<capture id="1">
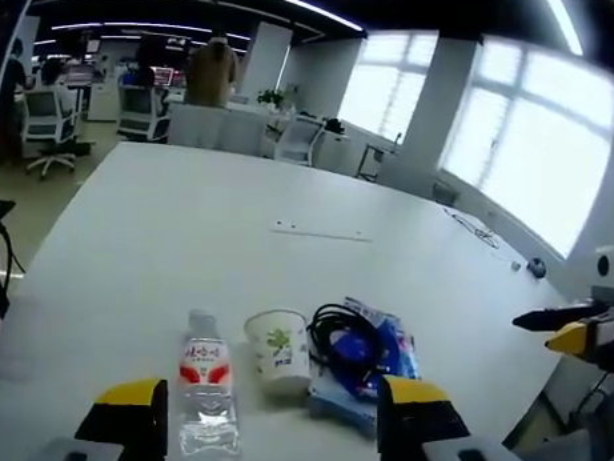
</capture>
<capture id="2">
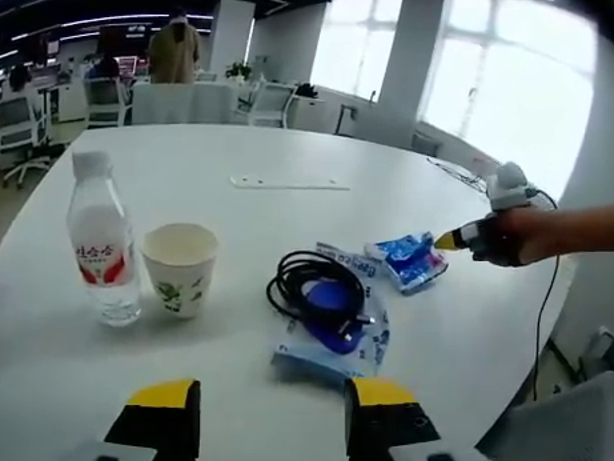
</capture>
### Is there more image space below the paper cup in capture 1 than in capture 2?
No

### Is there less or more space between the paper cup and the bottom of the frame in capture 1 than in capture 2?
Less

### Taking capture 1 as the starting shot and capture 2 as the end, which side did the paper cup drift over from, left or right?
Right

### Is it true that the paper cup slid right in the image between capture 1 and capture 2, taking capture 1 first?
No

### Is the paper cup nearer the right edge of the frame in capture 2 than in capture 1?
No

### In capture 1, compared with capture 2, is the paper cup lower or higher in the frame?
Lower

